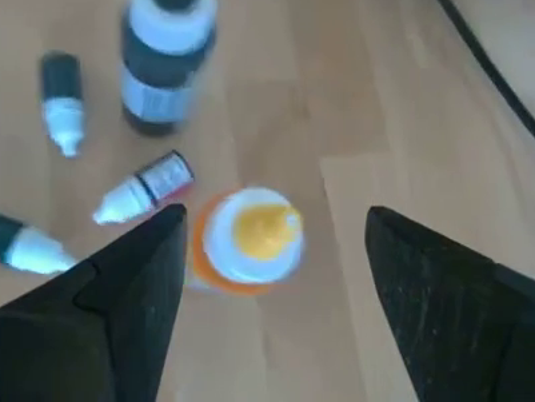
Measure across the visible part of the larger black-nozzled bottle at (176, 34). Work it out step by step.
Physical size: about 3.3 cm
Edges: (121, 32), (215, 36)
Apparent size = sqrt((215 - 121)^2 + (36 - 32)^2) = 94 px
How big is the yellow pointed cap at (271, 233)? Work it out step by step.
Physical size: about 1.8 cm
Edges: (234, 233), (300, 233)
Apparent size = 300 - 234 = 66 px
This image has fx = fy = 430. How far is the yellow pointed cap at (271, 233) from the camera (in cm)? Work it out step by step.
Distance = focal length * physical size / apparent size = 430 * 1.8 / 66 = 11.7 cm
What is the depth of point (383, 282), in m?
0.094
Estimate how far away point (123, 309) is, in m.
0.067
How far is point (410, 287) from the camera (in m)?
0.083
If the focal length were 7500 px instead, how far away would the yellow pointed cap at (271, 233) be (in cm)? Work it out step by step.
Distance = focal length * physical size / apparent size = 7500 * 1.8 / 66 = 204.5 cm
